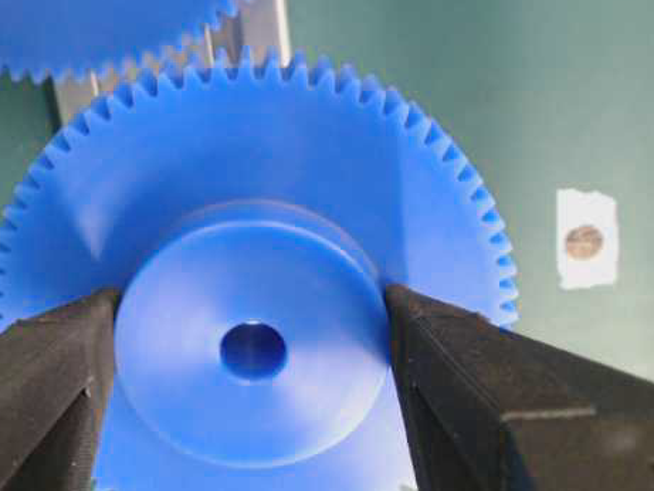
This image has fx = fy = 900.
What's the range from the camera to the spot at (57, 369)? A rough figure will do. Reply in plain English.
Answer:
13 cm.
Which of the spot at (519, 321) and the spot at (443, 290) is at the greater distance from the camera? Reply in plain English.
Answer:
Farther: the spot at (519, 321)
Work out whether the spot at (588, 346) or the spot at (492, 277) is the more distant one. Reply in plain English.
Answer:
The spot at (588, 346) is the more distant one.
